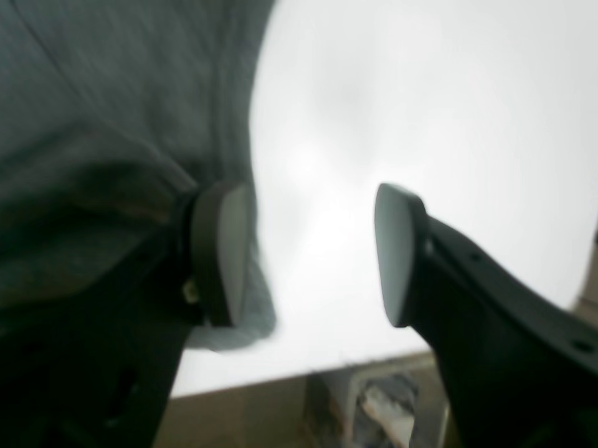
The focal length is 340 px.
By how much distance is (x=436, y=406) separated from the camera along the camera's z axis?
36.70 inches

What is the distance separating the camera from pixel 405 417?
89.6 centimetres

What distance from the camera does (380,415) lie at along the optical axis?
2.843ft

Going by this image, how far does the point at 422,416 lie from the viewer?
3.013 feet

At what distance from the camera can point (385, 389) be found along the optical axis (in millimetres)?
861

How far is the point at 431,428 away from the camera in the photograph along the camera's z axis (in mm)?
942

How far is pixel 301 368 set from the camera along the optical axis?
0.219 m

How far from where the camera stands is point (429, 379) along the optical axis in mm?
913

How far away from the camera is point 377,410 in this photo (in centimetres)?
86.1
